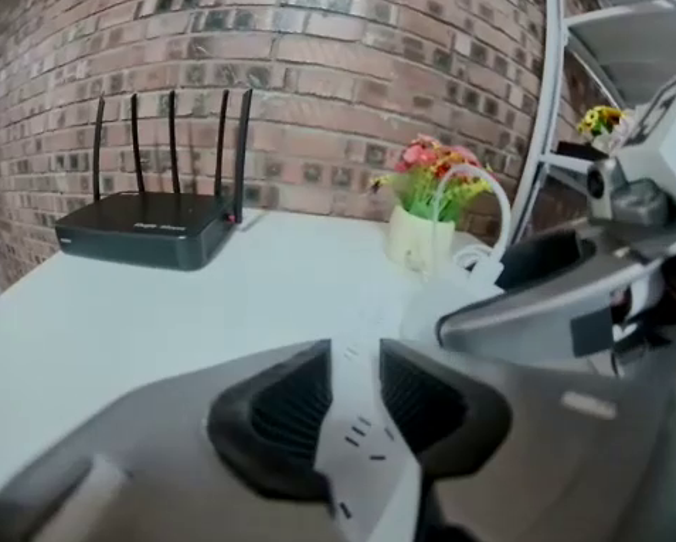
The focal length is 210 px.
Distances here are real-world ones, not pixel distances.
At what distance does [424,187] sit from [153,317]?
1.104 feet

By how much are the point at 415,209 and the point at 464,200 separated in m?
0.070

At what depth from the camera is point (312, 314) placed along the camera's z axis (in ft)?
0.676

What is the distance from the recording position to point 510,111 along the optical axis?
34.3 cm

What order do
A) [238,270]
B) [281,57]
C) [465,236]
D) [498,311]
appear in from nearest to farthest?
[498,311], [238,270], [281,57], [465,236]

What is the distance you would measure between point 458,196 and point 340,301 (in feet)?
0.674

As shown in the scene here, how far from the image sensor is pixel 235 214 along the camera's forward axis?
0.977 ft

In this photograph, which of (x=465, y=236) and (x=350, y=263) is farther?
(x=465, y=236)

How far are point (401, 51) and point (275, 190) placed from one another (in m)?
0.389

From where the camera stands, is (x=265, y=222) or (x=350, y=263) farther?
(x=265, y=222)

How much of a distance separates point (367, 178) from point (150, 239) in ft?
1.274

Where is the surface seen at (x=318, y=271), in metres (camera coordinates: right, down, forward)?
(-0.025, 0.001, 0.268)

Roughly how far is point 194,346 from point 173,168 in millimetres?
330

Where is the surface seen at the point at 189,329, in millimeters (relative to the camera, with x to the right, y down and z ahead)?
(-125, 53, 161)

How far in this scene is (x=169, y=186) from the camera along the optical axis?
376 millimetres

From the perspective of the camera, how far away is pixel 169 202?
27.1 centimetres

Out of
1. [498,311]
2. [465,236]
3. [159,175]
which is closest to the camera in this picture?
[498,311]

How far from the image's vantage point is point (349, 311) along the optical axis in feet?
0.711

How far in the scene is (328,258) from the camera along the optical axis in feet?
0.984

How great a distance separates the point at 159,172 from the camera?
13.94 inches

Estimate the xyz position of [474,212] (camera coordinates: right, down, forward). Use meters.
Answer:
(0.357, -0.144, 0.484)

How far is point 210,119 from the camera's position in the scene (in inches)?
12.43
